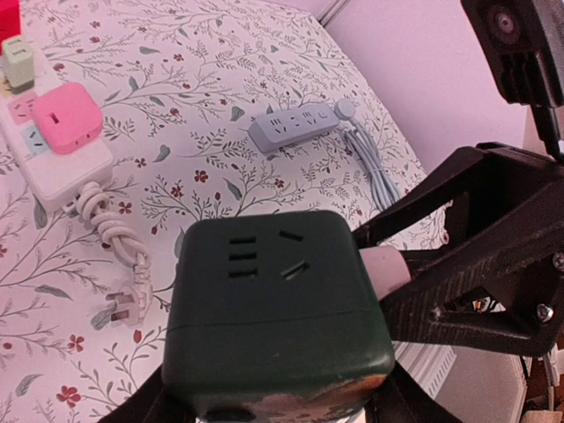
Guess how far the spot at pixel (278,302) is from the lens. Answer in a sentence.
The spot at pixel (278,302) lies at roughly 7.0cm from the camera.
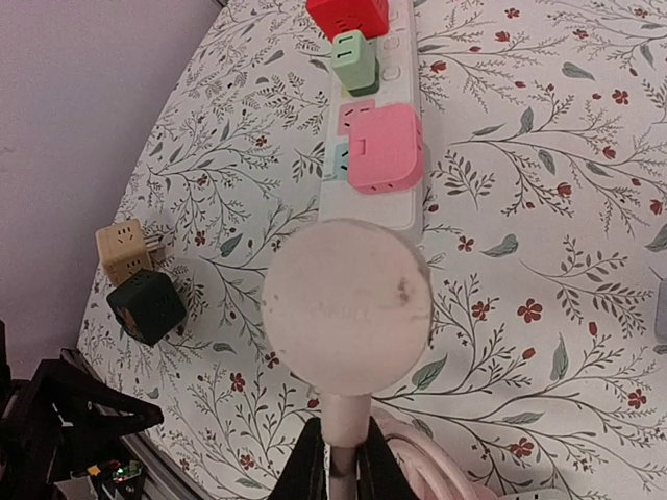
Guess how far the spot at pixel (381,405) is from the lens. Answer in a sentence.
The spot at pixel (381,405) lies at roughly 24.6cm from the camera.
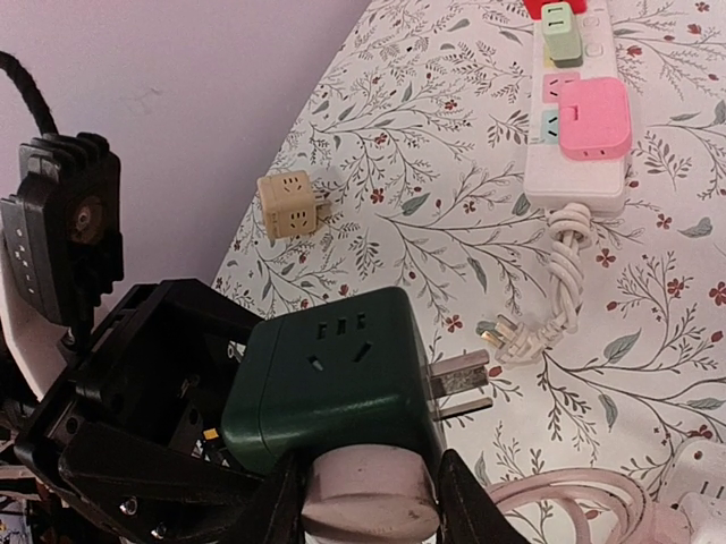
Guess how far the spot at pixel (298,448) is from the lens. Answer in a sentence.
The spot at pixel (298,448) lies at roughly 9.2cm from the camera.
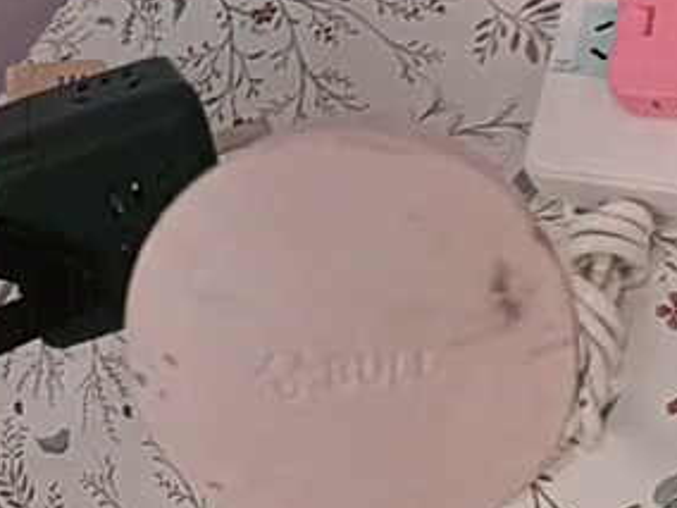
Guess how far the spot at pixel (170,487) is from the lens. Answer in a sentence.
The spot at pixel (170,487) lies at roughly 36.6cm from the camera.
